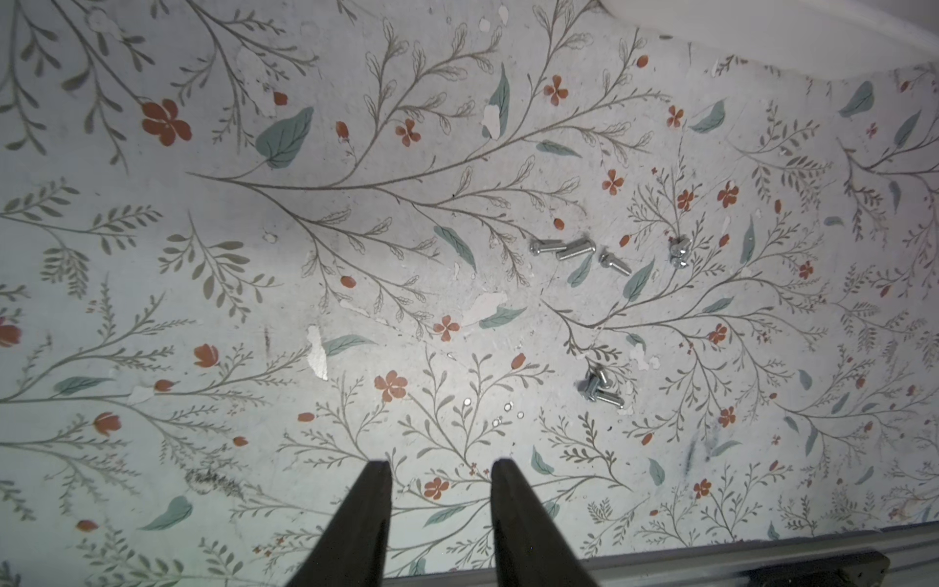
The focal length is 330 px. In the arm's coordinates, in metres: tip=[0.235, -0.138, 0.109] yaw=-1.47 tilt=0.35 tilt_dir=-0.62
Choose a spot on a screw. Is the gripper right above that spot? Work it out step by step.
Screw: at (582, 247)
Where the gripper would land: (405, 346)
Gap right in the image ≈ 0.109 m
Gap up in the image ≈ 0.052 m
Image right, in the arm's axes = (cos(yaw), sin(yaw)) = (cos(-1.47), sin(-1.47)) = (0.101, -0.995)
Image up, in the arm's axes = (-sin(yaw), cos(yaw)) = (0.995, 0.101)
Move = gap right × image right + gap up × image up = 0.109 × (0.101, -0.995) + 0.052 × (0.995, 0.101) = (0.063, -0.103) m
New position = tip + move = (0.235, -0.138) + (0.063, -0.103) = (0.298, -0.241) m
Length of the move = √(0.063² + (-0.103)²) = 0.121 m
Lined up (within 0.02 m)? 0.121 ≥ 0.02, so no
